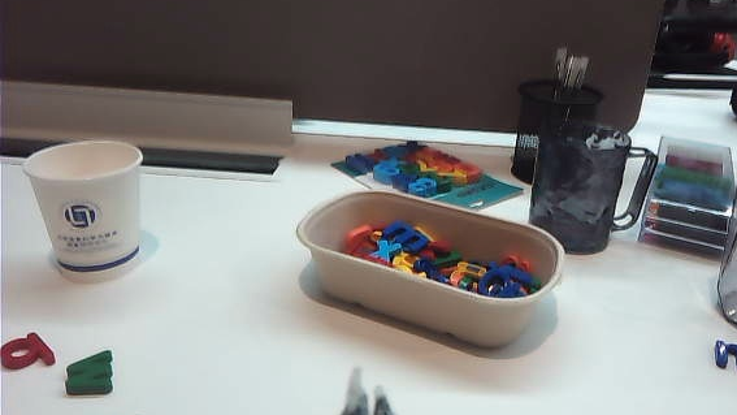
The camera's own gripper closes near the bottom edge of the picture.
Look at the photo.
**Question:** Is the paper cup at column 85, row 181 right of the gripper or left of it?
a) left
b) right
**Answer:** a) left

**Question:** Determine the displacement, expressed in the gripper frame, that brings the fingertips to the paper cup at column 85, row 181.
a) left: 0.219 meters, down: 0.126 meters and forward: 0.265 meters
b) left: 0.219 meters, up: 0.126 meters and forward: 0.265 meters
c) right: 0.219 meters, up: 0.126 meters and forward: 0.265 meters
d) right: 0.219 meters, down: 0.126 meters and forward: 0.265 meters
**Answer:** a) left: 0.219 meters, down: 0.126 meters and forward: 0.265 meters

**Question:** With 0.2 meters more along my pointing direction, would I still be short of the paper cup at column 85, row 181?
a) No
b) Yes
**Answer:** b) Yes

